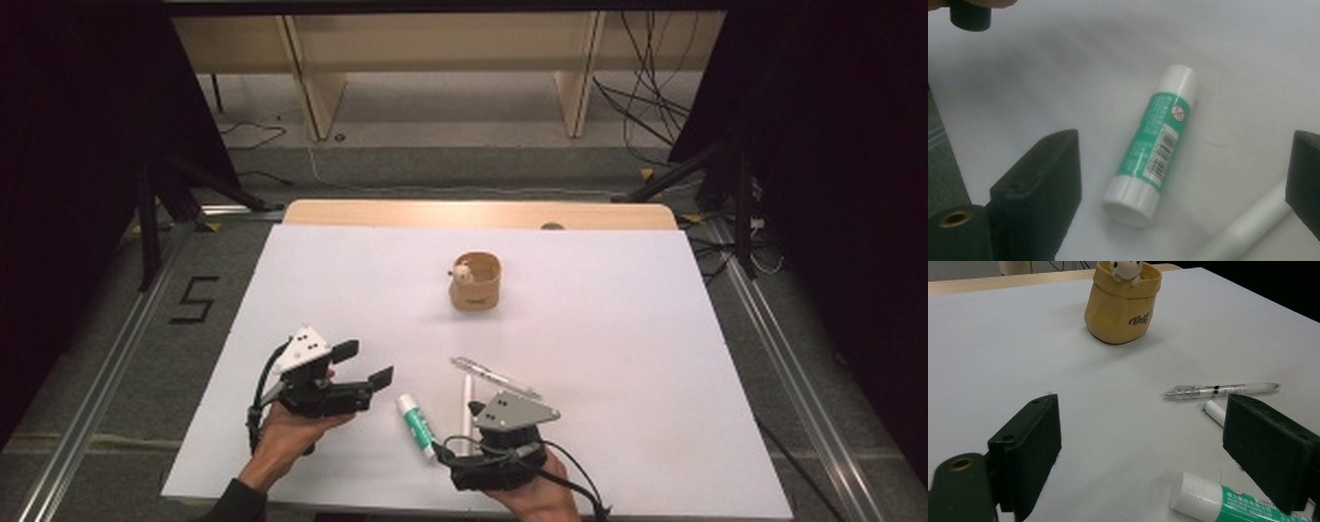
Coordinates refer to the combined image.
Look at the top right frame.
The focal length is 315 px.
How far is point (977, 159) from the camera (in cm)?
19.4
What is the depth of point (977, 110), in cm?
22.3
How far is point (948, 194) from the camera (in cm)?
105.2
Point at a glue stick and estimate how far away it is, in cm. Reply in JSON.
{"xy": [1156, 142], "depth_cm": 15.9}
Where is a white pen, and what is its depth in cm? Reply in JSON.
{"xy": [1239, 241], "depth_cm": 13.5}
